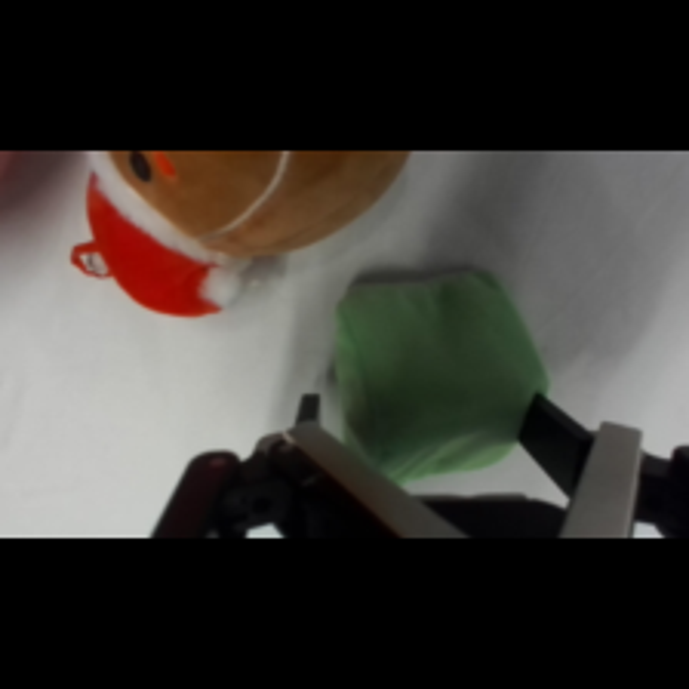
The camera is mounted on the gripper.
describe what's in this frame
A robot gripper is at a green fabric-like object on a white surface, with part of a brown plush toy in a red and white Santa hat nearby.
depth of the spot @ x=438, y=370
0.135m.
Is the red hat @ x=232, y=207 out past 0.06m from the camera?
Yes.
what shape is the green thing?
roughly a rounded cube
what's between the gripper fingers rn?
a soft green object
